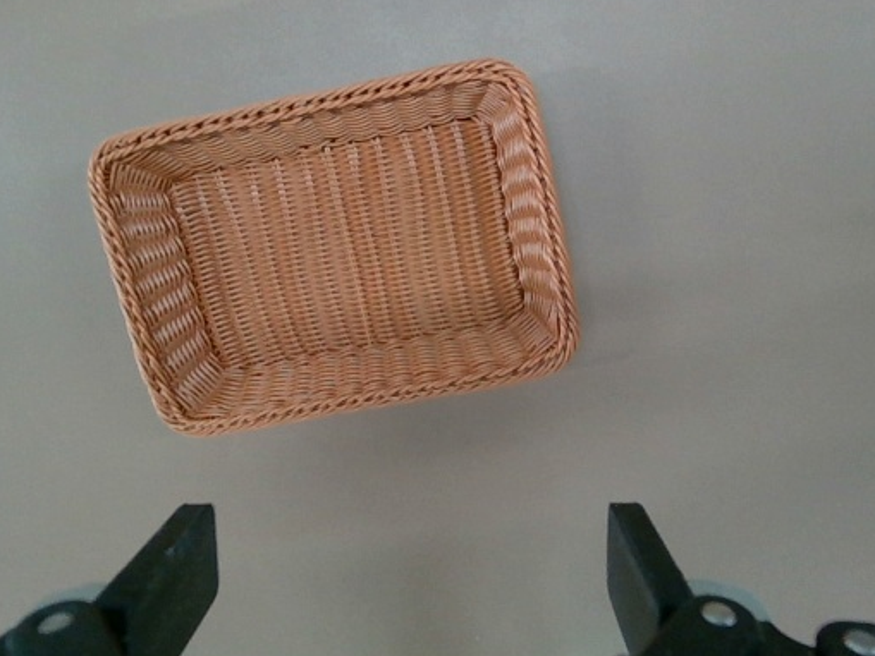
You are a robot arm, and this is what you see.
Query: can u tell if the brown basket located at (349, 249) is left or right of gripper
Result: Left.
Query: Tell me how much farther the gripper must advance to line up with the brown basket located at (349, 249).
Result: About 16.0 in.
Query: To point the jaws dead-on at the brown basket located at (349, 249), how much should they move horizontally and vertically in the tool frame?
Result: Left by 3.2 in / up by 1.6 in.
